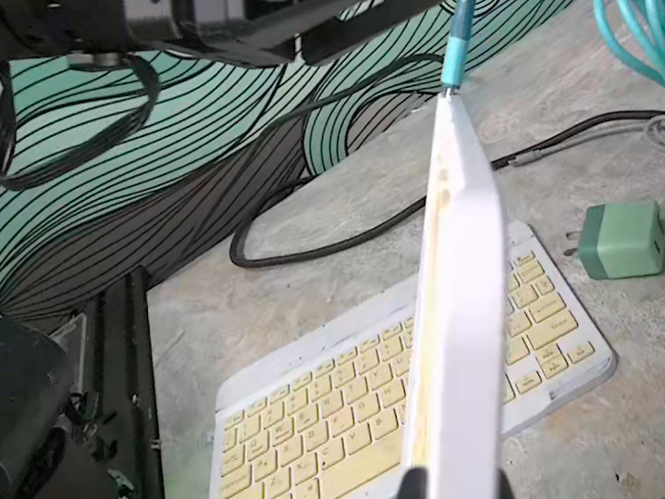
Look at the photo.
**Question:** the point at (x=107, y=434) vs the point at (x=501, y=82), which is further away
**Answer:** point at (x=501, y=82)

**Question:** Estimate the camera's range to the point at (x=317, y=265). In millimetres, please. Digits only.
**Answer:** 542

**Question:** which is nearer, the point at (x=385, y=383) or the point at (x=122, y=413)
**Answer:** point at (x=385, y=383)

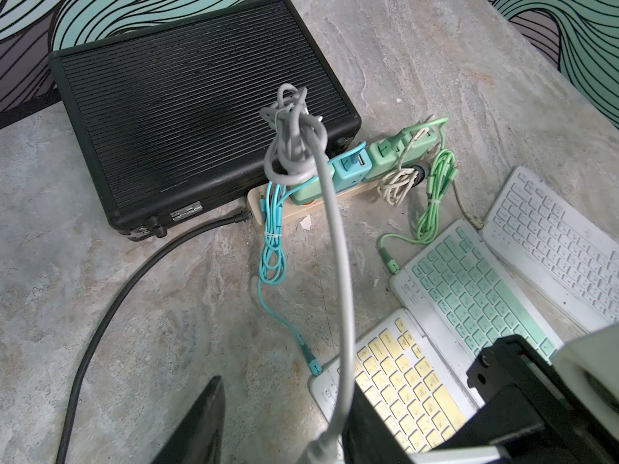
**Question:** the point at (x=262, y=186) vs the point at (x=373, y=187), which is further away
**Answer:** point at (x=373, y=187)

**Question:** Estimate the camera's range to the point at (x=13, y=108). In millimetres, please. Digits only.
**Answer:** 297

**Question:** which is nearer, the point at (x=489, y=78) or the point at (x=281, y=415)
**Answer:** point at (x=281, y=415)

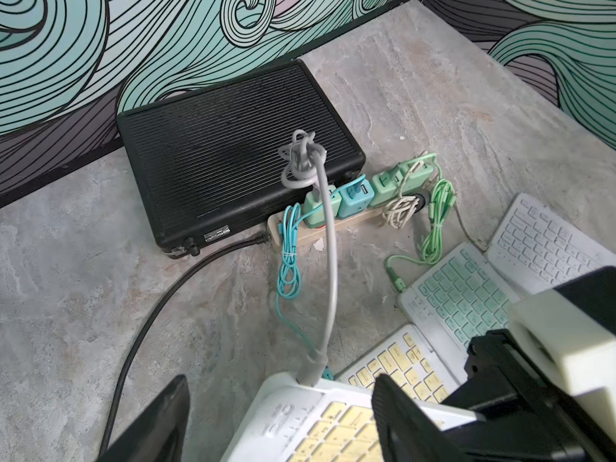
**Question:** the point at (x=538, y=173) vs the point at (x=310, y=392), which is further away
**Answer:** point at (x=538, y=173)

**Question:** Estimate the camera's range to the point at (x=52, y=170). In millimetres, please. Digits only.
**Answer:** 370

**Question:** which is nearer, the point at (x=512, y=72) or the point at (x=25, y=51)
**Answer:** point at (x=25, y=51)

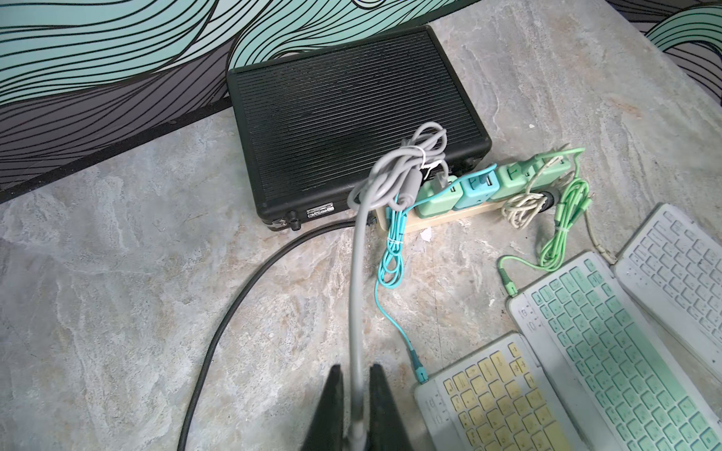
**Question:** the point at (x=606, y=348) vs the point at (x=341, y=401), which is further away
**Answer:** point at (x=606, y=348)

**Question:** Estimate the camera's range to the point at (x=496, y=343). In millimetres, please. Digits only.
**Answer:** 302

